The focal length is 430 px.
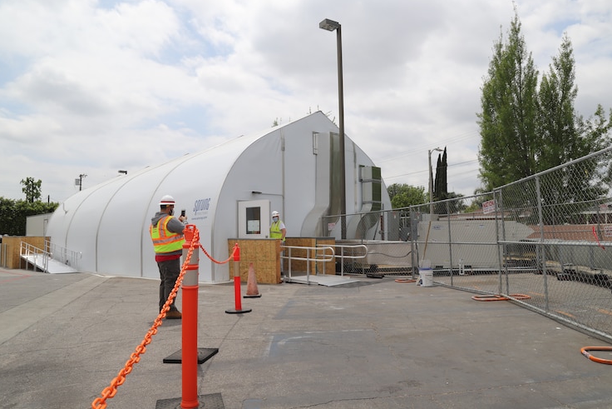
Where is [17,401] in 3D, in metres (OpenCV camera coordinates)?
(-2.65, 1.81, 3.97)

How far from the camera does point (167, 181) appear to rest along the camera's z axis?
16.9 meters

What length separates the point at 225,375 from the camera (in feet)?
14.9

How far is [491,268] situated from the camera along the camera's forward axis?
47.3 ft

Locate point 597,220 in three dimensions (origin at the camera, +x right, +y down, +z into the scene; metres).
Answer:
(5.36, 0.29, 7.90)

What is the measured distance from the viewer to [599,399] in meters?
3.81

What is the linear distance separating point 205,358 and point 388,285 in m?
7.55

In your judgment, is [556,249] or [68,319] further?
[556,249]

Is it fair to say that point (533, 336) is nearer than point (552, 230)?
Yes

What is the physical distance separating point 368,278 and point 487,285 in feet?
11.7

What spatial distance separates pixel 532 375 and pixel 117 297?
8890 mm

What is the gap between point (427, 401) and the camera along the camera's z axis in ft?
12.6

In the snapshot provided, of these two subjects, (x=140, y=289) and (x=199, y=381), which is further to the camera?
(x=140, y=289)

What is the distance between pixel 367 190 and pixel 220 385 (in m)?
15.8

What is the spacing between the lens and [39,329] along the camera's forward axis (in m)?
6.81

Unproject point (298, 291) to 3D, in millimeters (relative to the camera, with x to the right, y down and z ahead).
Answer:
(-179, 2189, 10899)

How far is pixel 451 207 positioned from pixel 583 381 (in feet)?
28.7

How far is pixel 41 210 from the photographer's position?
153ft

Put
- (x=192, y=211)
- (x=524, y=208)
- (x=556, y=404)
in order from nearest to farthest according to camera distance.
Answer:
1. (x=556, y=404)
2. (x=524, y=208)
3. (x=192, y=211)

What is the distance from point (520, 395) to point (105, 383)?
4022 mm

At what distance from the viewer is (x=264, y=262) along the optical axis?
12.6 metres

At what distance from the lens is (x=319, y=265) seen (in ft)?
46.2

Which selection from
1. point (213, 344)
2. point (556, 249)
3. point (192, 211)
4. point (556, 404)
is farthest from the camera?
point (192, 211)
